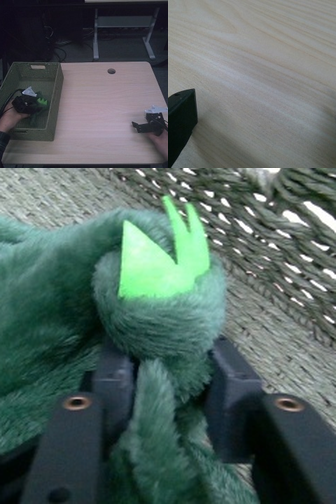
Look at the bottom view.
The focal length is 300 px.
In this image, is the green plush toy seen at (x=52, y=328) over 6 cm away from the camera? yes
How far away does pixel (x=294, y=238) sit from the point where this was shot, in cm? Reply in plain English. Looks like 12.9 cm.
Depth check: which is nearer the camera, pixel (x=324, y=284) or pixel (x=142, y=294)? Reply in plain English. pixel (x=142, y=294)
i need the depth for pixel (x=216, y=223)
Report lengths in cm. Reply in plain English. It's 15.8 cm away.
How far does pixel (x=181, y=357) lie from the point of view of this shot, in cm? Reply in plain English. I'd say 8.8 cm.
